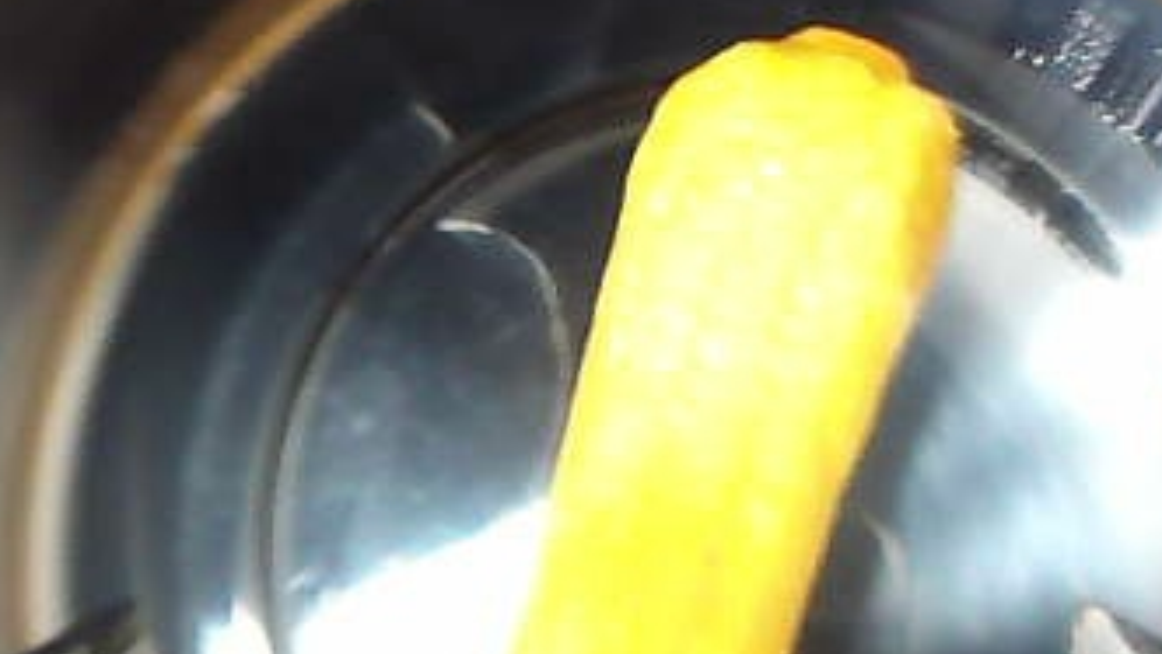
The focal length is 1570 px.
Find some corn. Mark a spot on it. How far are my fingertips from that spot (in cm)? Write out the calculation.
Where the fingertips would meet: pixel (611, 642), depth ≈ 13.4 cm
Corn: pixel (789, 169), depth ≈ 18.0 cm
Ahead = object depth − fingertip depth = 18.0 − 13.4 = 4.6 cm
Right of the fingertips ≈ 2.0 cm
Down from the fingertips ≈ -4.5 cm
Total distance = √(ahead² + right² + down²) = √(4.6² + 2.0² + (-4.5)²) = 6.7 cm
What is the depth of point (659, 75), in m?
0.232
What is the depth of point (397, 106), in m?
0.228
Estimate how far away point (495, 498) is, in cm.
23.4
